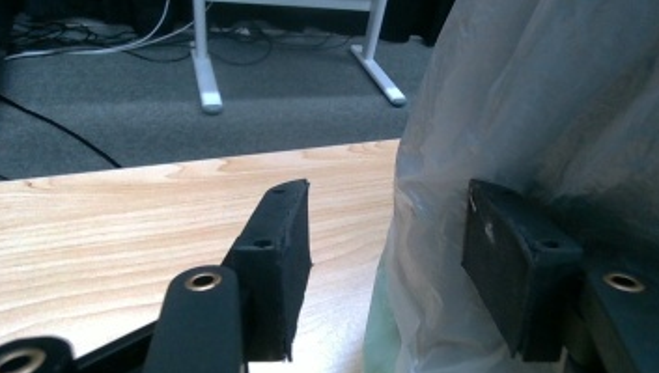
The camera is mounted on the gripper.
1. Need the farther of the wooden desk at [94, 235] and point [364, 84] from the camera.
point [364, 84]
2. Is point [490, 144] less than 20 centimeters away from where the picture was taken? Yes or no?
Yes
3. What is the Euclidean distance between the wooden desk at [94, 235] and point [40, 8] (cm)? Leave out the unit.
182
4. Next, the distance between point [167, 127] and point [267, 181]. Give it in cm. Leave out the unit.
112
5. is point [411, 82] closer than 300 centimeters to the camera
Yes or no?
Yes
